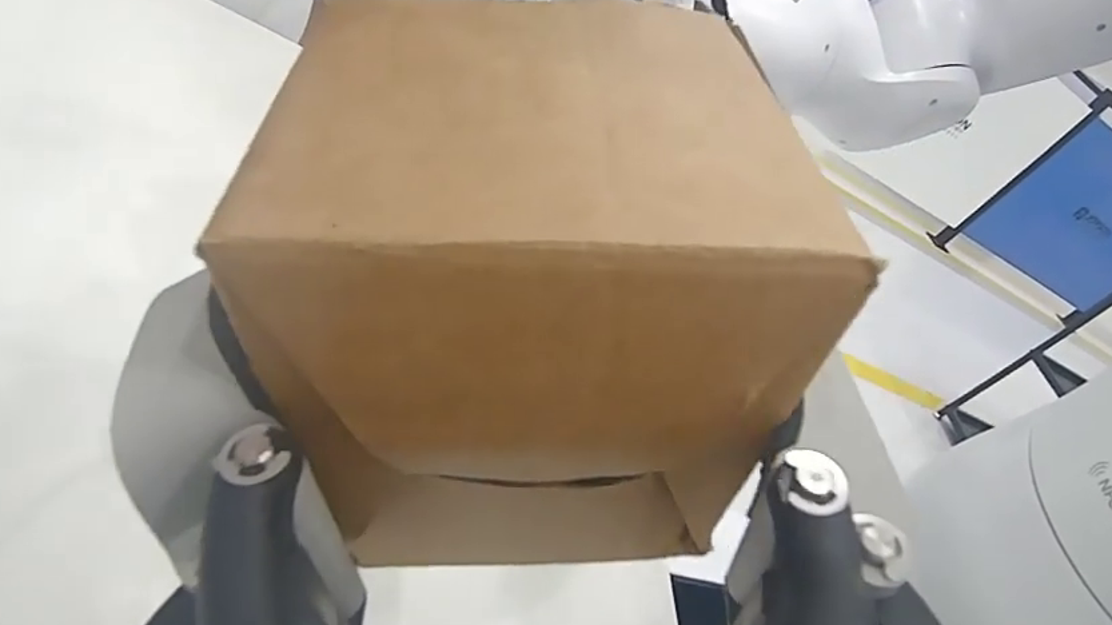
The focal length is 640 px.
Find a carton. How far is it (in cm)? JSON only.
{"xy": [525, 167], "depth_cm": 7.8}
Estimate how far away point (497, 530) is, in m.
0.116
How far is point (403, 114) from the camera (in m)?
0.087
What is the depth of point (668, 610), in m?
0.433
